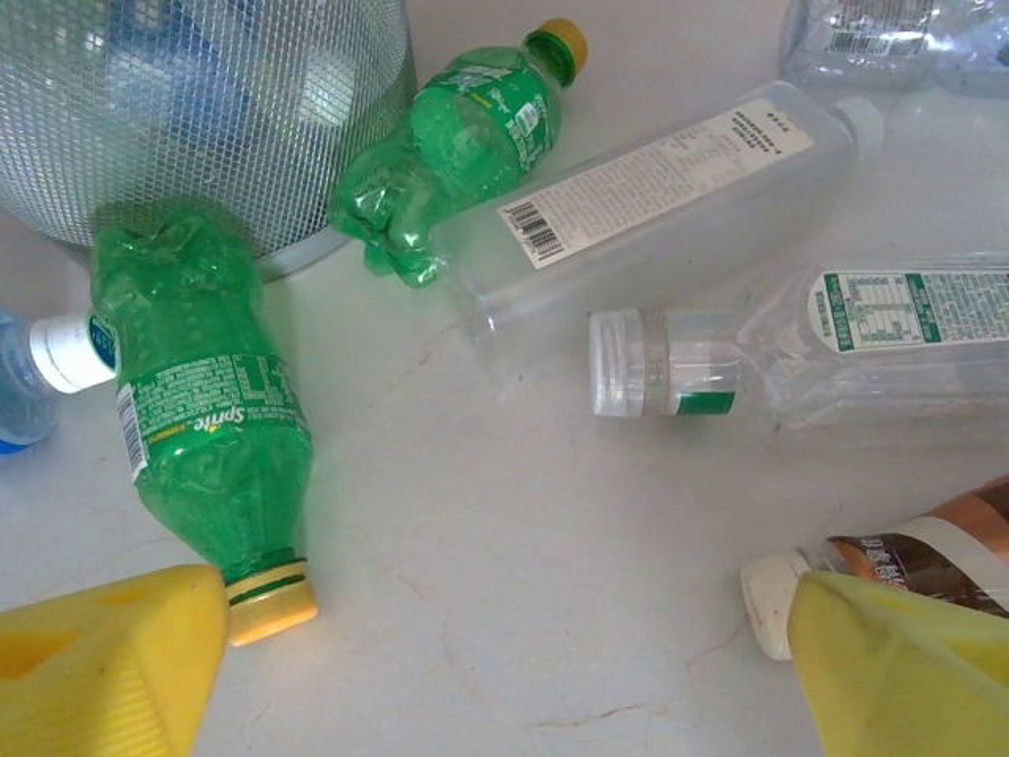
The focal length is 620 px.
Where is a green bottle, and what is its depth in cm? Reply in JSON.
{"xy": [197, 393], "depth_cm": 20.7}
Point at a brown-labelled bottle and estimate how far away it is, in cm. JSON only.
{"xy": [915, 552], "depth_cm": 18.5}
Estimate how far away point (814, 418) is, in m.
0.21
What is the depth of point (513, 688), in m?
0.21
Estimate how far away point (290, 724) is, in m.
0.21
